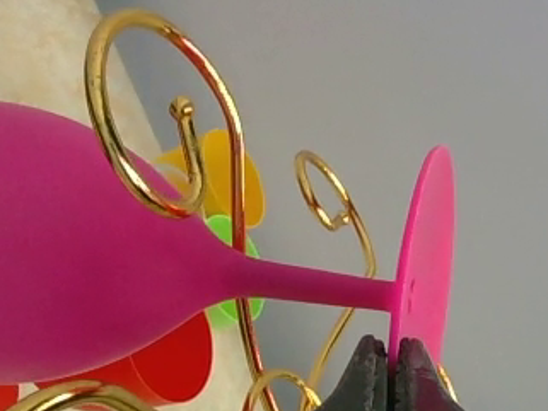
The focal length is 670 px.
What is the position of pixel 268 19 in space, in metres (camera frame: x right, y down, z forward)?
(-0.003, -0.201, 0.758)

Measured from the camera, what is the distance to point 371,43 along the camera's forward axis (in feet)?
2.372

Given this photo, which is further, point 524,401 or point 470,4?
point 524,401

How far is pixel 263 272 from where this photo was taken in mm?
168

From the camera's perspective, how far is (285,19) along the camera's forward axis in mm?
751

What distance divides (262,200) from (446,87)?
25.9cm

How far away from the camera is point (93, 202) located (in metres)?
0.171

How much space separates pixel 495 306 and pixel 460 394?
0.128m

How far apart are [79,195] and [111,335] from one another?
0.035 m

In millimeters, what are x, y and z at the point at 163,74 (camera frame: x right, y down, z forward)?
(-123, -149, 813)

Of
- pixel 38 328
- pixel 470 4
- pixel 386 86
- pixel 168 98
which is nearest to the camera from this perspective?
pixel 38 328

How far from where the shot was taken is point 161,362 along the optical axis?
1.409 feet

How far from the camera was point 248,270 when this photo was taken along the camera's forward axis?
0.554 feet

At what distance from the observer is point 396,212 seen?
0.756 meters

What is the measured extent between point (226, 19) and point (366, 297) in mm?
666

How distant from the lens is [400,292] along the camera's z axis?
139 mm

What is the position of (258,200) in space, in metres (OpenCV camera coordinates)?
(-0.011, -0.004, 0.575)

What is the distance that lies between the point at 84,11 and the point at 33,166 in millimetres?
611

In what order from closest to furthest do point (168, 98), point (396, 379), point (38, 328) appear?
1. point (396, 379)
2. point (38, 328)
3. point (168, 98)

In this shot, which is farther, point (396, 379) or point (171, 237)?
point (171, 237)

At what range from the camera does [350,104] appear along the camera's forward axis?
29.40 inches

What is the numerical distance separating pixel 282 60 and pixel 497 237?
31.0 cm

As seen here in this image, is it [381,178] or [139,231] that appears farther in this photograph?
[381,178]
